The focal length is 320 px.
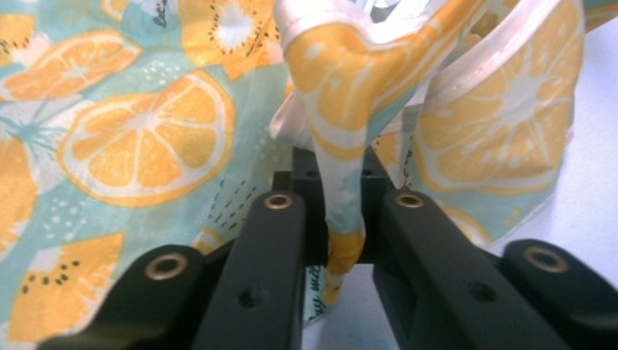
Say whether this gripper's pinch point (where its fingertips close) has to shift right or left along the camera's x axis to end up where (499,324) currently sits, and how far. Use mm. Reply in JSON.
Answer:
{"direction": "right", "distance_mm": 24}

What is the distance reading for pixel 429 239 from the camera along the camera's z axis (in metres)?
0.066

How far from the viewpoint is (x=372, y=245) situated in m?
0.090

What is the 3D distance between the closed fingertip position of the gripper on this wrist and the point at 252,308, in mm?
64

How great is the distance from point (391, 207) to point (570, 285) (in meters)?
0.036

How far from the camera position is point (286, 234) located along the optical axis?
0.069 meters

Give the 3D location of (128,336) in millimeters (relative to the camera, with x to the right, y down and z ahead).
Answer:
(-27, 24, 48)

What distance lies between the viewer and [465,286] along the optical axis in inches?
2.12

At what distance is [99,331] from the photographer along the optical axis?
0.158 ft

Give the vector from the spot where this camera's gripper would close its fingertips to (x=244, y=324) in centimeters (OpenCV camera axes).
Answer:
(-1.5, 2.7, -6.0)

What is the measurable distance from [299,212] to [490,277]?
0.041 m

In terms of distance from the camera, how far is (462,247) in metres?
0.064

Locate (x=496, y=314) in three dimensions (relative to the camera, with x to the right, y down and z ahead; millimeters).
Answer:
(29, 21, 48)

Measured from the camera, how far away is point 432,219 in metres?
0.073

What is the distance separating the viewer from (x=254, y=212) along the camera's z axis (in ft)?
0.250

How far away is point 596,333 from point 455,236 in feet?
0.083

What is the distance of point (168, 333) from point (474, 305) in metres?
0.049

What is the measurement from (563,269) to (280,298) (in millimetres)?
53

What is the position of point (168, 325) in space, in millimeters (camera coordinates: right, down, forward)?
(-22, 24, 50)

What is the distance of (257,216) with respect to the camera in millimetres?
74
